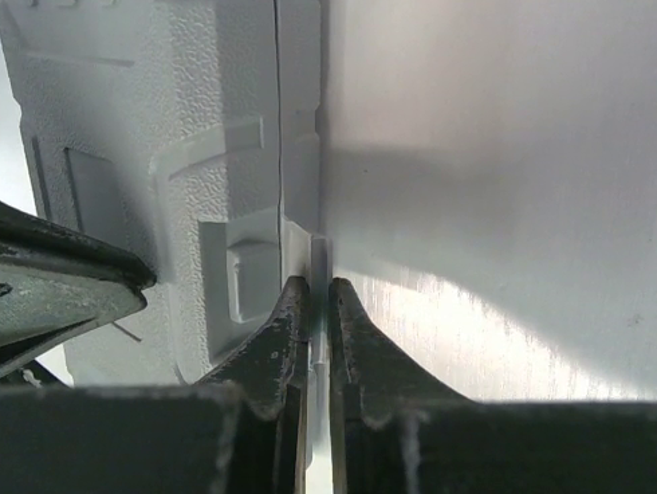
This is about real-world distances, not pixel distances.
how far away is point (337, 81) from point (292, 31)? approx. 0.9 in
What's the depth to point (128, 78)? approx. 5.4 in
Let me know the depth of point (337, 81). approx. 6.0 in
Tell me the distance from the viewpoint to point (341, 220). approx. 6.6 in
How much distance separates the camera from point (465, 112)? approx. 5.1 in
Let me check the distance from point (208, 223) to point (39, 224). approx. 1.9 in
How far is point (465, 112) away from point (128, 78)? approx. 3.5 in
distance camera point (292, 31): approx. 5.3 in
